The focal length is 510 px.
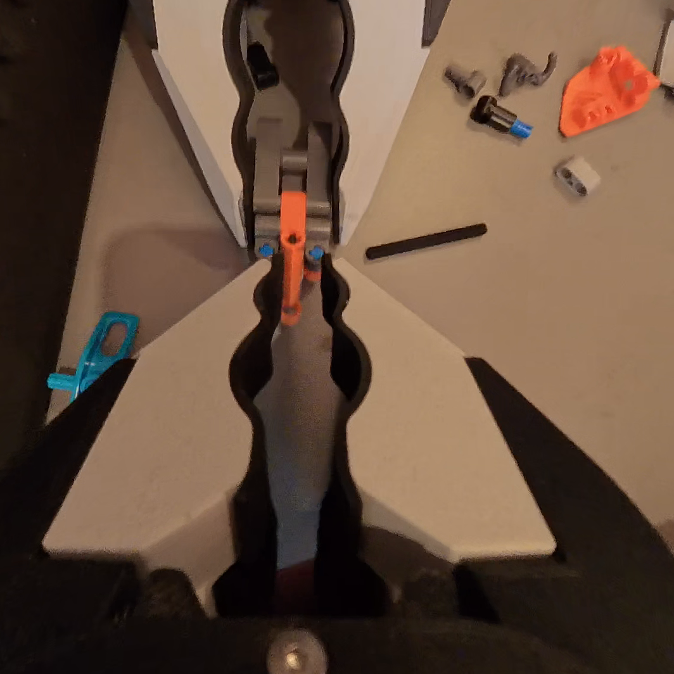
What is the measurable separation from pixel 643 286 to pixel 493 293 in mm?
62

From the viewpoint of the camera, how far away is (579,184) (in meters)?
0.204

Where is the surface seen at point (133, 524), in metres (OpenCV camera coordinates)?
(-0.026, 0.024, 0.065)

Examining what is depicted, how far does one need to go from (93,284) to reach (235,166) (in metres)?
0.064

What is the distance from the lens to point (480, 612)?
64 millimetres

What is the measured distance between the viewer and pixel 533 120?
20.9 cm

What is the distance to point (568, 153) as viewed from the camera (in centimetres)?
21.0

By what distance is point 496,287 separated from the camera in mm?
195

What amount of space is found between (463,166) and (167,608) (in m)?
0.185

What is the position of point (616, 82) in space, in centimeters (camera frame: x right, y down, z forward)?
(11.5, -10.6, 21.4)

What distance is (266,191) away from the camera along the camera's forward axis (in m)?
0.159

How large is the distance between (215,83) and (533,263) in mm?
133

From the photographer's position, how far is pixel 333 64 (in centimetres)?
19.5

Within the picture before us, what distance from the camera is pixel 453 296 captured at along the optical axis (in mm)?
191

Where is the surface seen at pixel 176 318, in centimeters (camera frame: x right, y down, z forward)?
(-5.5, -0.7, 17.0)

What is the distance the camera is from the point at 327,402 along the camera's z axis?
0.177 m
